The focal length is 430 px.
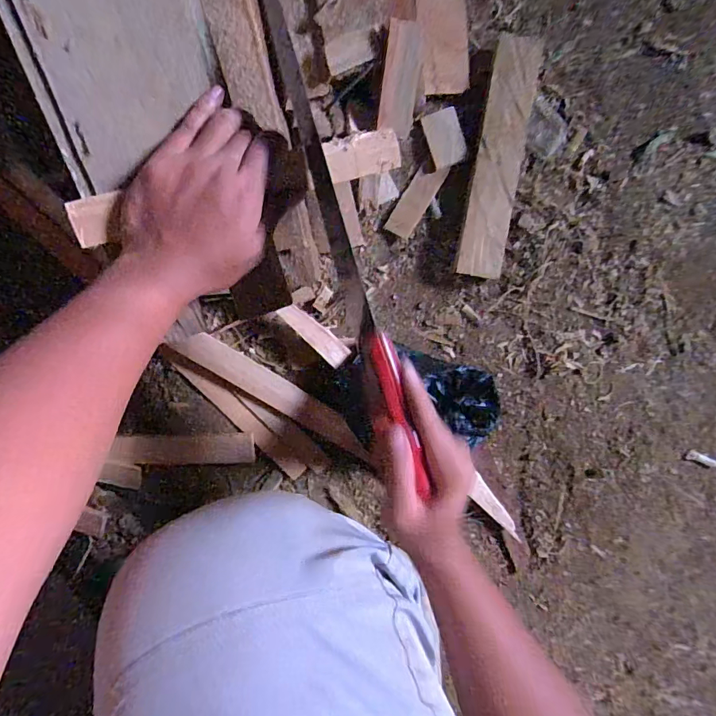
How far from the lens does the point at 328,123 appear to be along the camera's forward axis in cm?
46.4

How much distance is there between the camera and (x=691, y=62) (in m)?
0.463

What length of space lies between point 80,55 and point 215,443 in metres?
0.410

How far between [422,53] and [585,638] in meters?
0.750

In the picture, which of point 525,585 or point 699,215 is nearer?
point 699,215

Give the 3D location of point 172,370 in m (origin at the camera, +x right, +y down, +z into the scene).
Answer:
(-0.230, 0.016, 0.533)

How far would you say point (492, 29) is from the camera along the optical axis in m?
0.466

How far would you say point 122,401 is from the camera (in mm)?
275

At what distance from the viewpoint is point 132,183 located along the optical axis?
1.064 ft

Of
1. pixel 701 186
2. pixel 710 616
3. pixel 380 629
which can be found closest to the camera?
pixel 380 629

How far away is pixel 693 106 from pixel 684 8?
0.330 feet

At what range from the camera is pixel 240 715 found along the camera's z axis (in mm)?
195

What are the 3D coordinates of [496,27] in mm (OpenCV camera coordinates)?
(149, -356, 466)

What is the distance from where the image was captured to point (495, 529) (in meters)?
0.548

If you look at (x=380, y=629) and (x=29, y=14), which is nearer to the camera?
(x=380, y=629)

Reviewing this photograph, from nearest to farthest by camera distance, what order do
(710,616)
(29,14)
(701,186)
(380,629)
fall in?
(380,629) < (29,14) < (701,186) < (710,616)

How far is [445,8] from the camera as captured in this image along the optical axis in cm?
46.6

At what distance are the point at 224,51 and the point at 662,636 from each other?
2.761 feet

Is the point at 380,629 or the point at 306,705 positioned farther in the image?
the point at 380,629

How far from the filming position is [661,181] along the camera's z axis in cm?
48.3

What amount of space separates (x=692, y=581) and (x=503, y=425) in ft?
1.041

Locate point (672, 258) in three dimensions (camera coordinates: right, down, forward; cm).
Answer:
(35.6, -11.3, 49.5)

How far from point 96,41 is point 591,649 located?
2.763 ft
